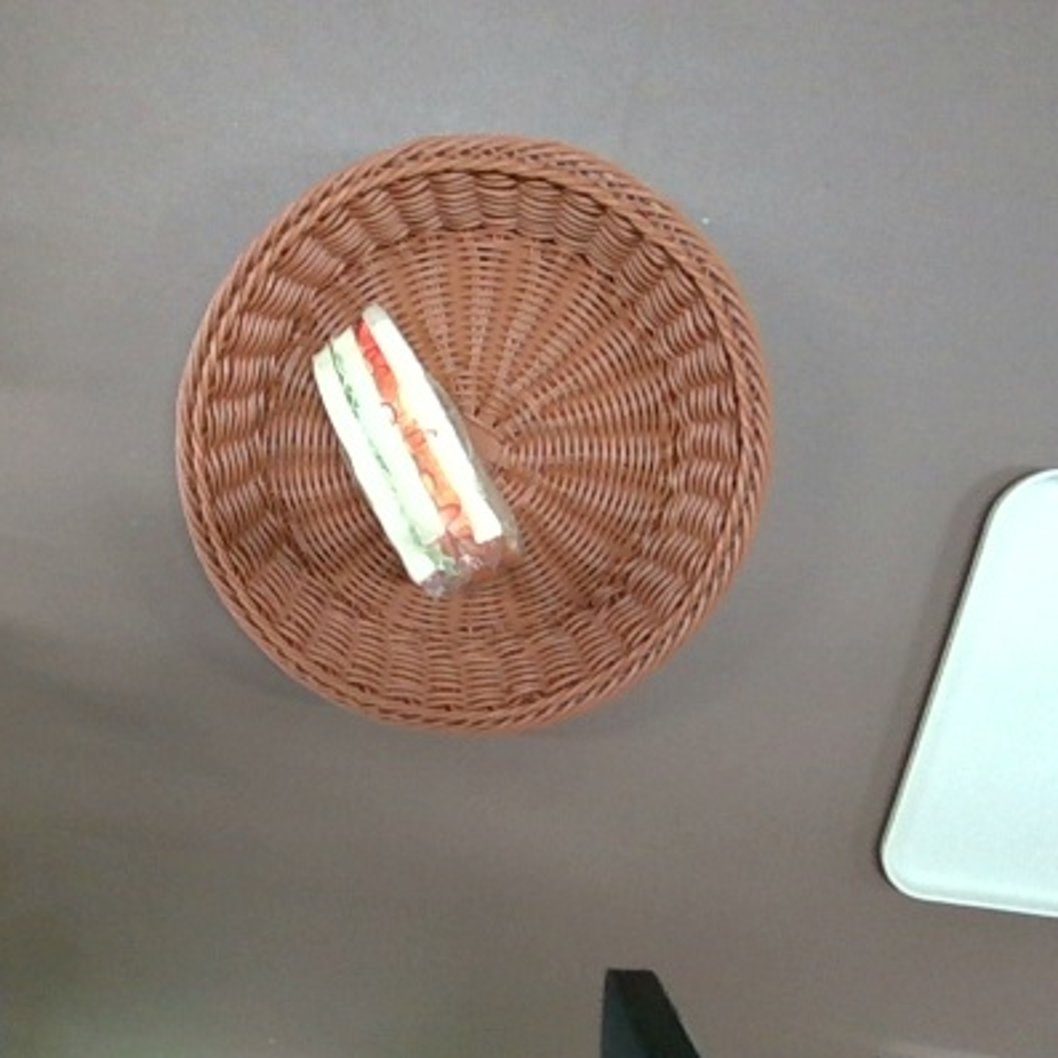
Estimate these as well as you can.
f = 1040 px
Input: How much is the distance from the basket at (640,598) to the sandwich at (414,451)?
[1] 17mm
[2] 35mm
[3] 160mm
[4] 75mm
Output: 3
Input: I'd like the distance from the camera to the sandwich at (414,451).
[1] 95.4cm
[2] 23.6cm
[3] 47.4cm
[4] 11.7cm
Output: 3
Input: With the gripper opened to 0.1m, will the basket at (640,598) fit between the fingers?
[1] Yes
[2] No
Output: 2
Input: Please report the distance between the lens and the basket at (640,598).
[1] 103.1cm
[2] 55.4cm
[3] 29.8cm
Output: 2
